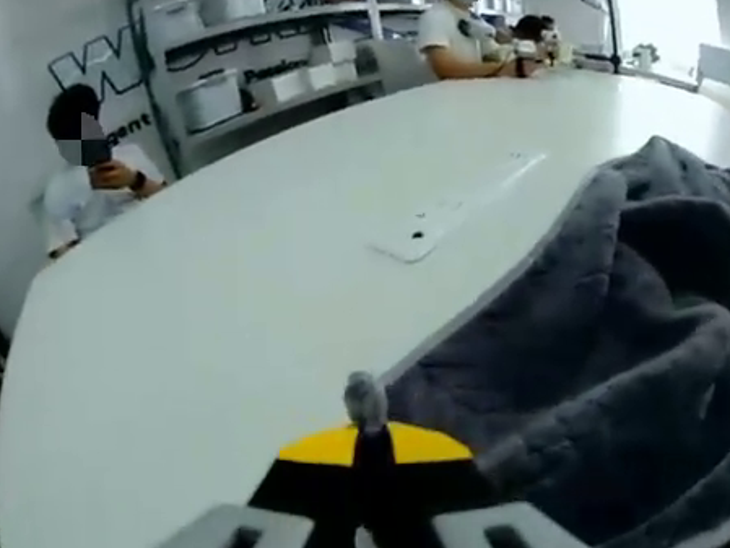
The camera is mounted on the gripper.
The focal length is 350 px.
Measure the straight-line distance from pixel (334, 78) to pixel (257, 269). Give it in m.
2.207
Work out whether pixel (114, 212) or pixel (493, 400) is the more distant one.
pixel (114, 212)
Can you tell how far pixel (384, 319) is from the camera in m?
0.226
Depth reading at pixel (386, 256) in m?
0.283
